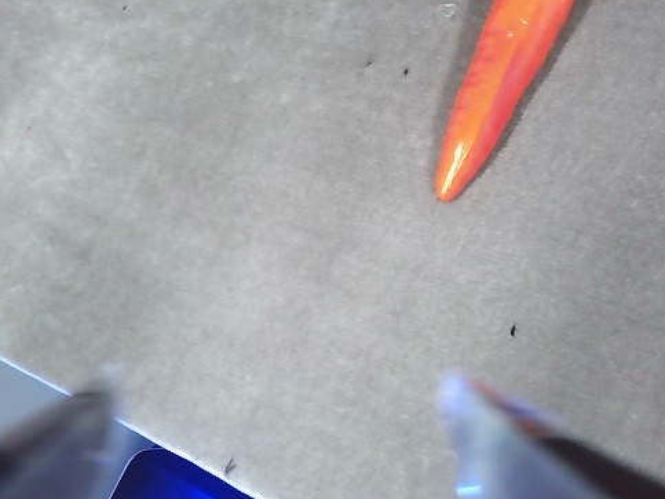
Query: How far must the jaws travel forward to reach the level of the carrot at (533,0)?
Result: Around 9in to go.
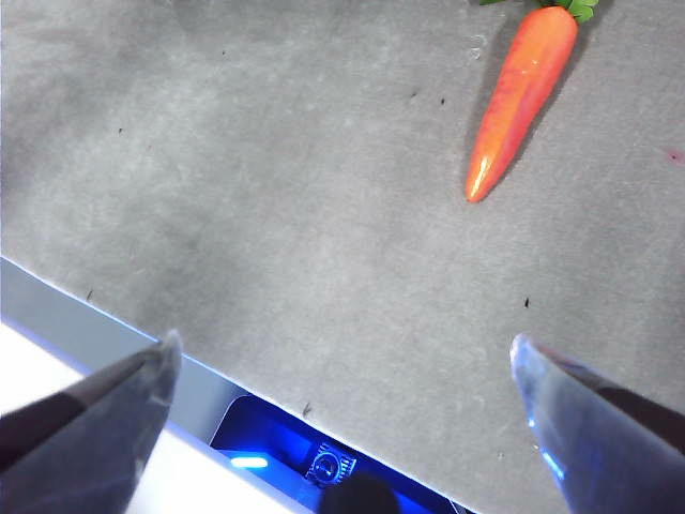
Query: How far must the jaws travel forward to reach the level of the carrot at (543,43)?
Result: Around 9in to go.
